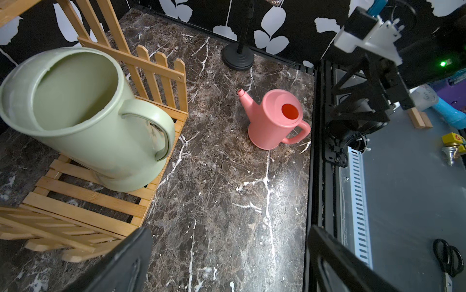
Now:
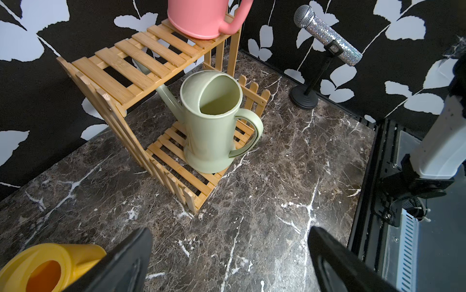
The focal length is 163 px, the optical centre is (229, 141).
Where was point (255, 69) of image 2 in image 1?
[176, 34]
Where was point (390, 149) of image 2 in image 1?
[329, 91]
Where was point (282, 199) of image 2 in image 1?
[236, 182]
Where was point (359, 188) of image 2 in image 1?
[309, 141]
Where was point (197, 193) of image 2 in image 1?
[128, 220]
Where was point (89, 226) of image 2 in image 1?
out of view
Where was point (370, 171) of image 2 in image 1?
[315, 119]
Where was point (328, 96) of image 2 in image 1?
[264, 49]
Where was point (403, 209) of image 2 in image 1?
[348, 147]
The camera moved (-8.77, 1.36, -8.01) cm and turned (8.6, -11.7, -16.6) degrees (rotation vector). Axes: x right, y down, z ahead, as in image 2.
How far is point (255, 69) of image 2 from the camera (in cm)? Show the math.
In image 1: (176, 34)
Lens distortion: small, but non-square pixels can throw off triangulation
Depth by eye ≈ 71.0 cm
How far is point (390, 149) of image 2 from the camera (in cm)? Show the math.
In image 1: (329, 91)
Lens distortion: small
Without the rotation = (329, 91) rotated by (-8.6, 11.7, 16.6) degrees = (387, 150)
Disparity in x = 387 - 390 = -3 px, too small to triangulate
Depth by eye ≈ 57.6 cm
